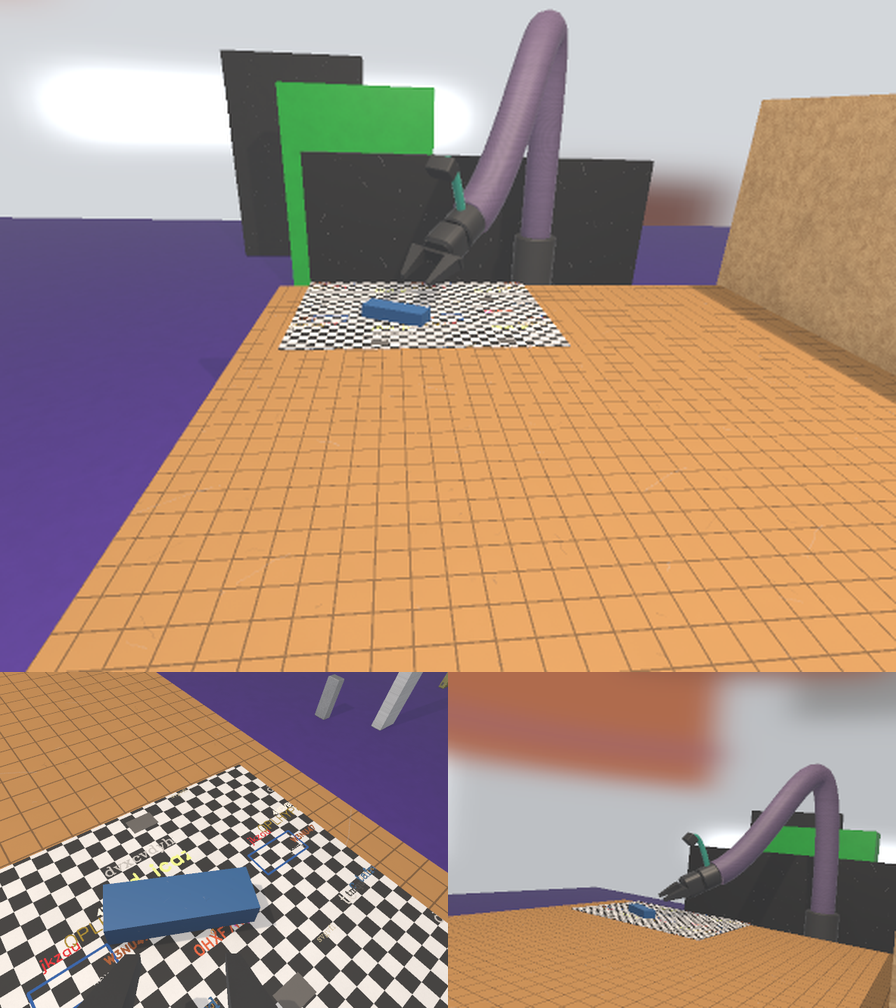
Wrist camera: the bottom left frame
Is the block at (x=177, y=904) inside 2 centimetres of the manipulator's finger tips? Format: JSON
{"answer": false}

